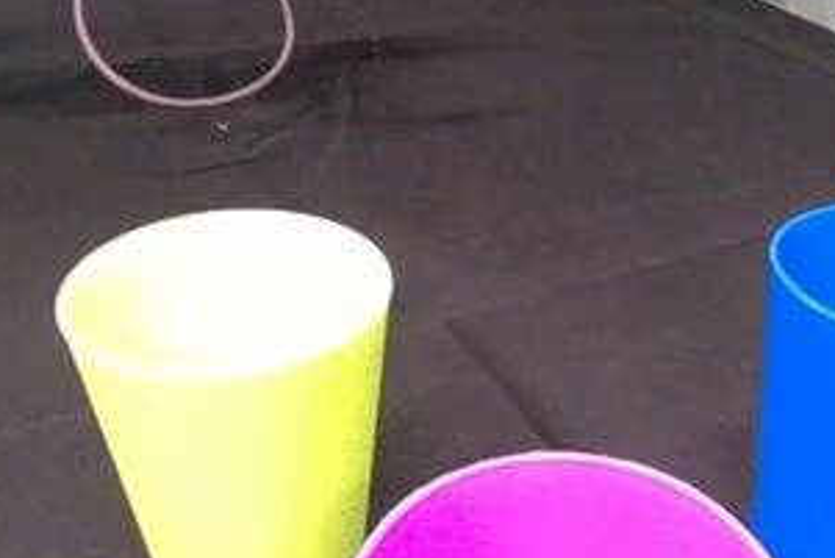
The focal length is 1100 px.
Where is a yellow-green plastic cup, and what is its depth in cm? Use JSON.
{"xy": [226, 331], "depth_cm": 24.0}
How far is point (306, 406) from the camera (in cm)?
19.5
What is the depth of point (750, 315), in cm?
36.4
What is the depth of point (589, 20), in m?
0.63
